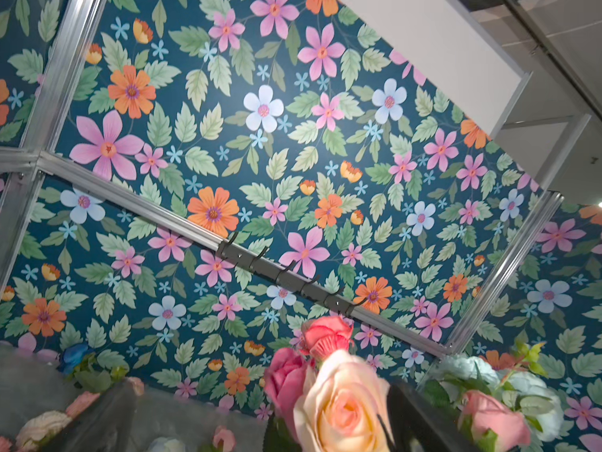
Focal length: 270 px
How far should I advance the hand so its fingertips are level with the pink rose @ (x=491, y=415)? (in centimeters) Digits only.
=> 10.8
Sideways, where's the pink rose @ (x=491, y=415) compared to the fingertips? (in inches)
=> 9.3 to the right
